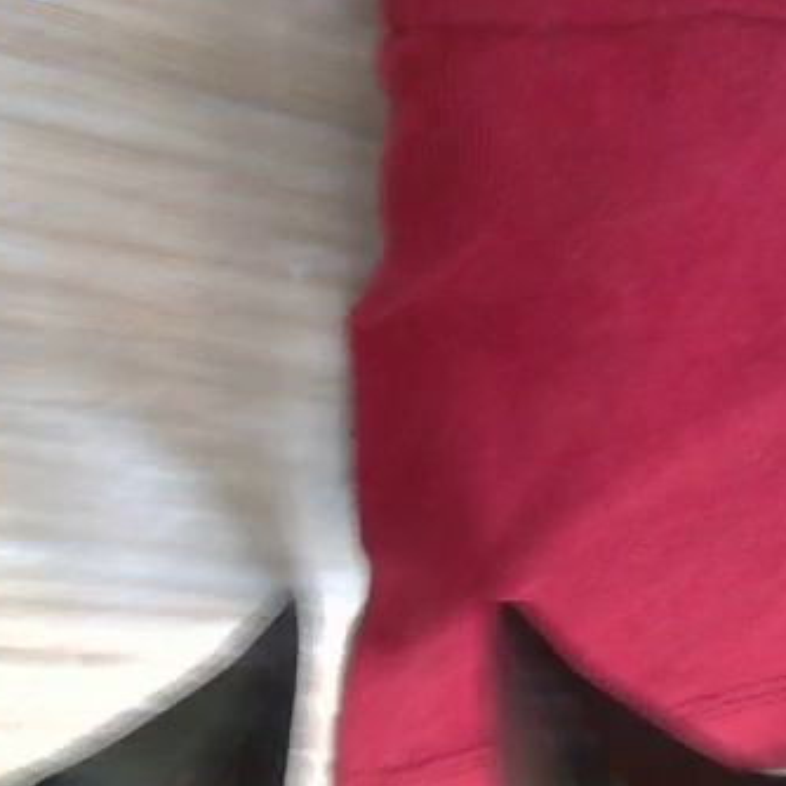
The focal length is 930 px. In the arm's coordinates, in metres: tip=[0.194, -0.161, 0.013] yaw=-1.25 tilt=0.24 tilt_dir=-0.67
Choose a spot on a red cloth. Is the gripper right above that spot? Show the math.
Red cloth: pixel (728, 292)
Spot straight below the gripper: (396, 597)
Offset right in the picture ≈ 0.046 m
Offset up in the picture ≈ 0.052 m
Picture right, in the arm's axes = (cos(yaw), sin(yaw)) = (cos(-1.25), sin(-1.25)) = (0.315, -0.949)
Picture up, in the arm's axes = (-sin(yaw), cos(yaw)) = (0.949, 0.315)
Move = offset right × picture right + offset up × picture up = 0.046 × (0.315, -0.949) + 0.052 × (0.949, 0.315) = (0.064, -0.027) m
Goal = tip + move = (0.194, -0.161) + (0.064, -0.027) = (0.258, -0.188) m
Distance to move = √(0.064² + (-0.027)²) = 0.069 m
Lined up (within 0.02 m)? 0.069 ≥ 0.02, so no
